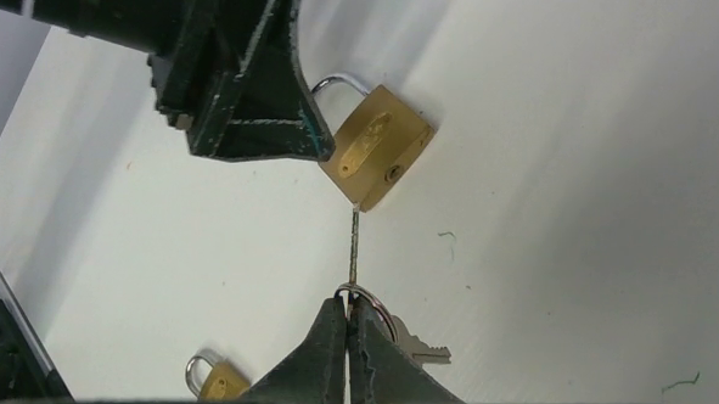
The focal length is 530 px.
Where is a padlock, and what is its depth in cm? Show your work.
Location: (383, 135)
Edge pixels: (324, 169), (392, 94)
Span in the image = √((392 - 324)² + (169 - 94)²) = 101 px
True span ≈ 6.4 cm
Depth = focal length × true span / span in the image = 530 × 6.4 / 101 = 33.6 cm
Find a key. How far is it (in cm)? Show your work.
Location: (441, 352)
Edge pixels: (396, 333), (446, 364)
Span in the image = √((446 - 396)² + (364 - 333)²) = 59 px
True span ≈ 3.4 cm
Depth = focal length × true span / span in the image = 530 × 3.4 / 59 = 30.5 cm
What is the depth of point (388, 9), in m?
0.359
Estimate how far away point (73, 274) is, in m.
0.515
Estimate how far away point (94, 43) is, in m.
0.576
